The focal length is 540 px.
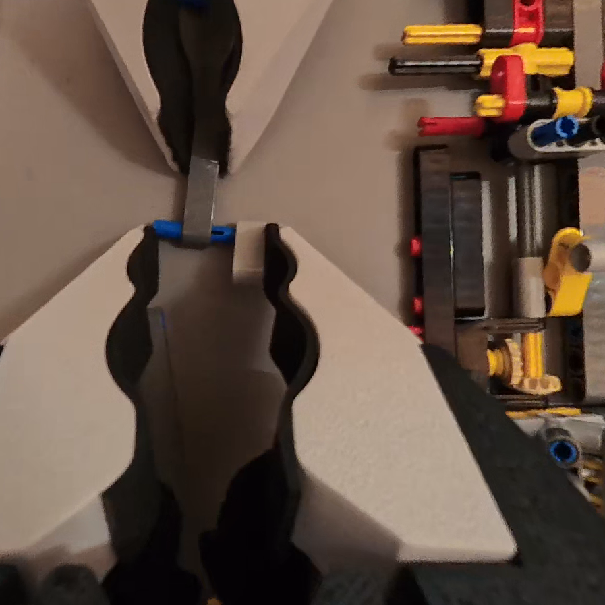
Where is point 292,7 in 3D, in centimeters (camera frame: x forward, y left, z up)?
(11.0, 0.3, 6.0)

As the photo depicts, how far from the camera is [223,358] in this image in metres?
0.15

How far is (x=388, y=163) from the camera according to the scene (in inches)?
6.21

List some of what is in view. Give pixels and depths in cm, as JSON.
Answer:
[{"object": "partly built lego model", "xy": [554, 204], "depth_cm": 16.2}]

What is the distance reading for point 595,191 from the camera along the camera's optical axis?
0.16m

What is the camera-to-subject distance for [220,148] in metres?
0.14

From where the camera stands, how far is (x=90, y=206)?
0.480 ft

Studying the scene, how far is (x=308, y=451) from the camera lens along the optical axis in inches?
3.00

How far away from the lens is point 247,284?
15.3 centimetres

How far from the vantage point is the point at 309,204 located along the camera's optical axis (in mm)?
155
